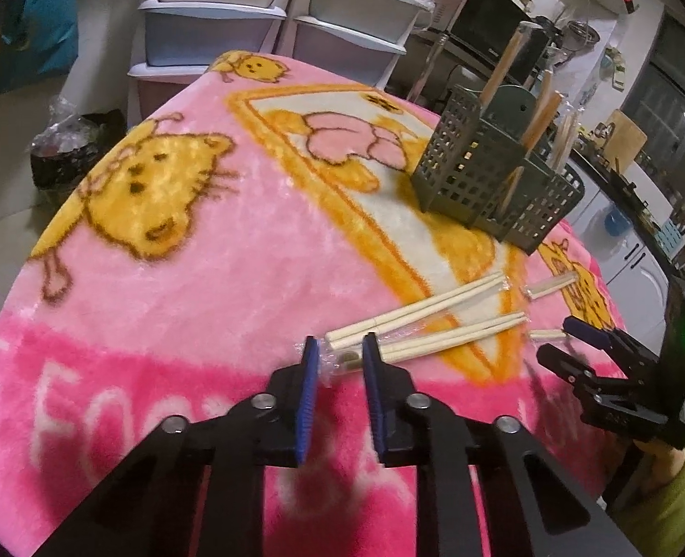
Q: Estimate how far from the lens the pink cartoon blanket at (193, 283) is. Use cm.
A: 14.0 centimetres.
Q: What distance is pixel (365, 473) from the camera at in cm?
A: 11.1 centimetres.
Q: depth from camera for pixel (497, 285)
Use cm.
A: 23.9 centimetres.
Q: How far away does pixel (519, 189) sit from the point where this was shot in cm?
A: 25.0 centimetres.
